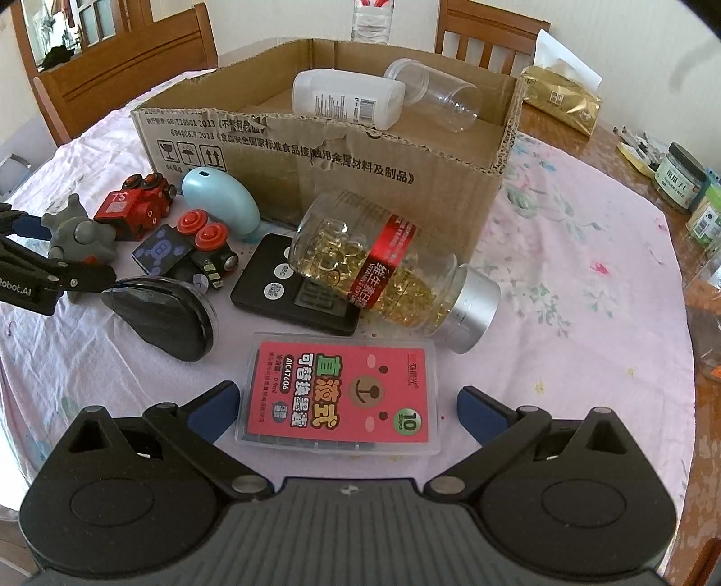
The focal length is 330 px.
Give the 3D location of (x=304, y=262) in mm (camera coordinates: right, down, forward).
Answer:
(-19, -21, 145)

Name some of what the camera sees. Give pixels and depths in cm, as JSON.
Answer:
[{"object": "red card case", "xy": [343, 397], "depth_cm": 14.0}]

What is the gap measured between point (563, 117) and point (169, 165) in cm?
50.1

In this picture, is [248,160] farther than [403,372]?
Yes

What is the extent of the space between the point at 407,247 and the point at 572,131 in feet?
1.422

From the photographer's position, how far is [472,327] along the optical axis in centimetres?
13.7

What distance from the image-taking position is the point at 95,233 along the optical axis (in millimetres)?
170

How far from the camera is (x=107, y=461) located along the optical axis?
0.172ft

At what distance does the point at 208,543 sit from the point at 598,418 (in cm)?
9.6

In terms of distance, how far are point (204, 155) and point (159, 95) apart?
0.290 feet

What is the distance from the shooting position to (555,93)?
339 mm

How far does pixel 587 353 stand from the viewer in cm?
16.2

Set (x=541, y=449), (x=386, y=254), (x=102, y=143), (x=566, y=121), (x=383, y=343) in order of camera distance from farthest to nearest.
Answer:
(x=566, y=121), (x=102, y=143), (x=383, y=343), (x=386, y=254), (x=541, y=449)

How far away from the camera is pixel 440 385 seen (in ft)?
0.505

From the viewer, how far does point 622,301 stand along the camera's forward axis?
184mm

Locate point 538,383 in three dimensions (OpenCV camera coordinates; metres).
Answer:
(0.099, 0.039, 0.153)

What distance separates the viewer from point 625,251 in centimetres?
21.4

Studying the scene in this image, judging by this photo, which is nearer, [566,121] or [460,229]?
[460,229]
